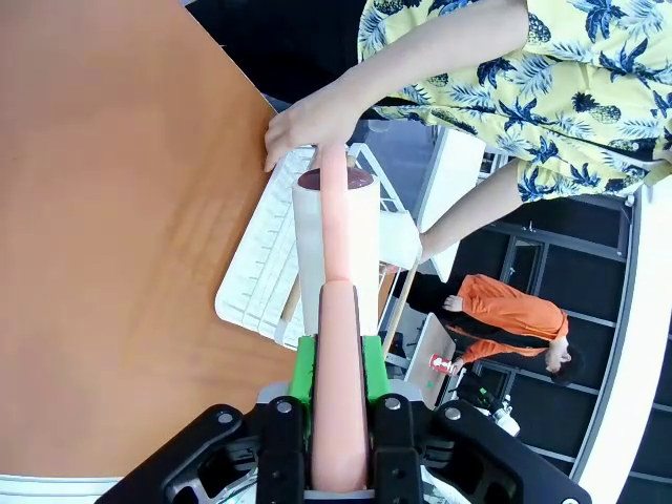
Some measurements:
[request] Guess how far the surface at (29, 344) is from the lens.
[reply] It's about 11.7 in away.
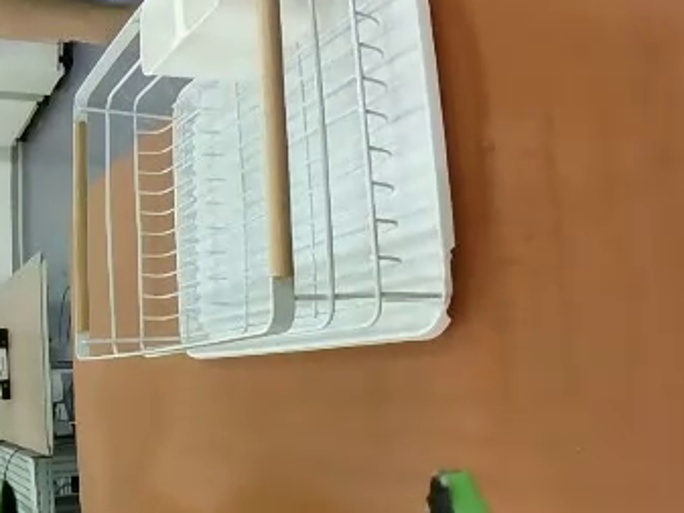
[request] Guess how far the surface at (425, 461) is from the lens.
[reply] It's about 20.1 in away.
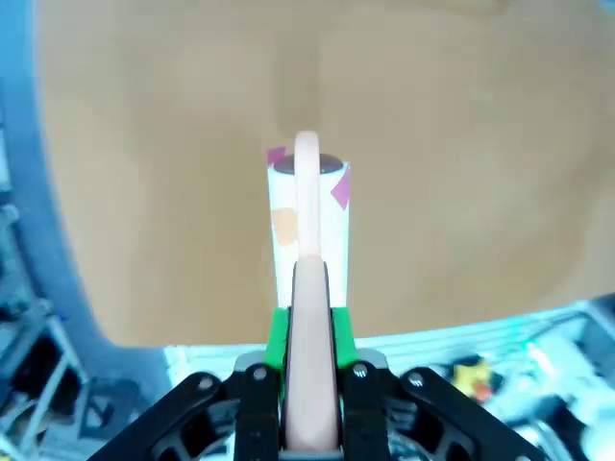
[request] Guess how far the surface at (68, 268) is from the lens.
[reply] It's about 54.2 in away.
